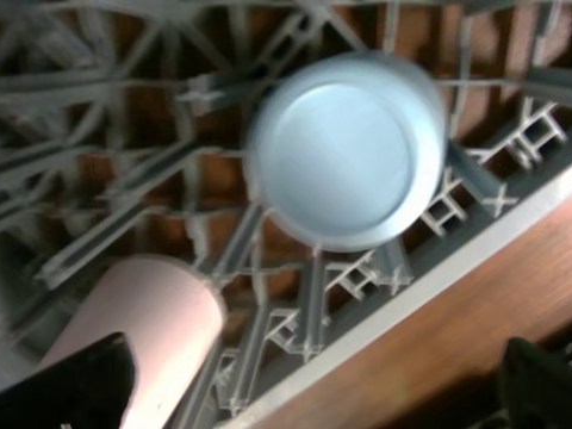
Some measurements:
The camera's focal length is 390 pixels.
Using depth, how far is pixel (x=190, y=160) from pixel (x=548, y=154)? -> Approximately 8.0 inches.
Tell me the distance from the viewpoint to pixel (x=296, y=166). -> Around 4.8 inches.
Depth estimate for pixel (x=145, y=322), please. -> Pixel (x=145, y=322) sits about 7.5 inches away.
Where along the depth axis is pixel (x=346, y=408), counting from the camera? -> About 12.6 inches from the camera.
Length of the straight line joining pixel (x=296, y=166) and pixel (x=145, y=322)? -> I get 4.7 inches.
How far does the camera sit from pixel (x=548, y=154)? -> About 8.0 inches.
